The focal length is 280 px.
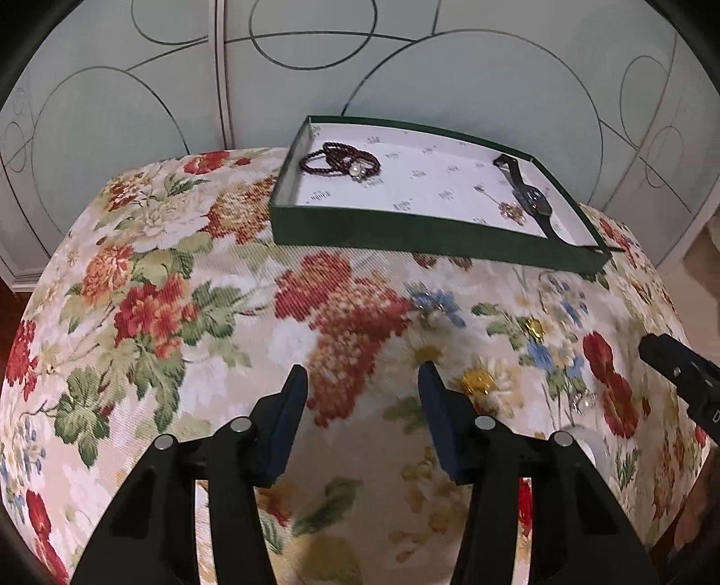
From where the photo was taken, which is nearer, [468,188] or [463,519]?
[463,519]

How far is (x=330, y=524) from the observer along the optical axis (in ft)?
0.315

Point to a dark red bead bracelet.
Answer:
(340, 160)

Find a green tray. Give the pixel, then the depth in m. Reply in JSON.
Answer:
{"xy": [405, 234], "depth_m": 0.182}

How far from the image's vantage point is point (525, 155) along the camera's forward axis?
308 mm

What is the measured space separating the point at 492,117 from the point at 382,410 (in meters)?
0.384

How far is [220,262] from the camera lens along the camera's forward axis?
17.4 cm

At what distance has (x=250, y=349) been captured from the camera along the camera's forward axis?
142 millimetres

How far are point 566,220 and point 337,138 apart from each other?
30.4cm

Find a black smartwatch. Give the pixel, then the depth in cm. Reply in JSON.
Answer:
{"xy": [531, 196], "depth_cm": 25.7}

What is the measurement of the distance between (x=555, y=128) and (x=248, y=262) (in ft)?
1.484

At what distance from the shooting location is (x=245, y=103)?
261 millimetres

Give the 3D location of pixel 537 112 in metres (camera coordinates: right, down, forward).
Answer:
(0.250, -0.272, 0.265)

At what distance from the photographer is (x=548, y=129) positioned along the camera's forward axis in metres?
0.284

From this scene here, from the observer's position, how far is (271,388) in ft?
0.430

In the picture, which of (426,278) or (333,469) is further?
(426,278)

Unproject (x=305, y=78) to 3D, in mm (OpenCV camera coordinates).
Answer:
(-70, -270, 246)

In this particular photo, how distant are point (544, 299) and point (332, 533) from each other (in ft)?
0.718

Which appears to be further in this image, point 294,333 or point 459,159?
point 459,159

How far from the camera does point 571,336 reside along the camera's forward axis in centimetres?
17.4

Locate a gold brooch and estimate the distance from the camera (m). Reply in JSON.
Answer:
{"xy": [512, 210], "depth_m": 0.256}
